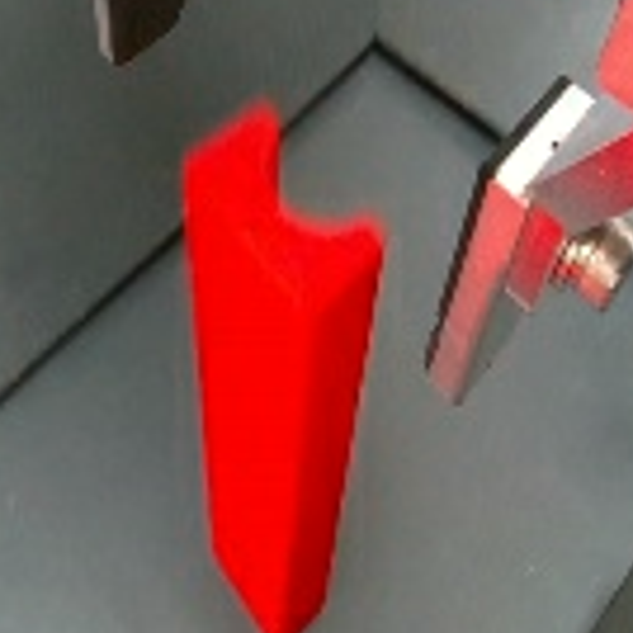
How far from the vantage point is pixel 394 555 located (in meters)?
0.28

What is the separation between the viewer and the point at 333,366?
0.519 ft

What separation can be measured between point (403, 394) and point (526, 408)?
5.0 centimetres

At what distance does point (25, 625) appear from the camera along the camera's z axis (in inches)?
9.97

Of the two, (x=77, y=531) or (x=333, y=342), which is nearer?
(x=333, y=342)

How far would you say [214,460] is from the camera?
218 millimetres

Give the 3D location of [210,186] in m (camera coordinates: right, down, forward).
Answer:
(-0.022, -0.020, 0.151)

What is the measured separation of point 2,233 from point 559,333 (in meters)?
0.24

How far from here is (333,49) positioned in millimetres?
384

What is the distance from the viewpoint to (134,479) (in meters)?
0.28

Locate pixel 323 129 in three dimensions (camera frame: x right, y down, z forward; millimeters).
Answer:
(3, -71, 377)

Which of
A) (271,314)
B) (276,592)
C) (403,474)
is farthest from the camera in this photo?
(403,474)

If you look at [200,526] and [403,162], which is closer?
[200,526]

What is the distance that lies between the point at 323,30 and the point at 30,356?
192mm

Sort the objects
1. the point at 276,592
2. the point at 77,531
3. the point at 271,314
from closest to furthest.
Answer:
1. the point at 271,314
2. the point at 276,592
3. the point at 77,531

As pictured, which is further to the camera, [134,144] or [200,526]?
[134,144]

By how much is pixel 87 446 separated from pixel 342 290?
0.584 ft

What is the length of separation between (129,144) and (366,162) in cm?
11.8

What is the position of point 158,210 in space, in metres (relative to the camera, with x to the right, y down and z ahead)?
(-0.071, -0.036, 0.326)

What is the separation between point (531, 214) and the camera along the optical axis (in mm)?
105

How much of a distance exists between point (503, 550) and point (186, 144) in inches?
7.30

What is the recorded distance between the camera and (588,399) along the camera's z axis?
318 millimetres

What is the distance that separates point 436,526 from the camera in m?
0.29
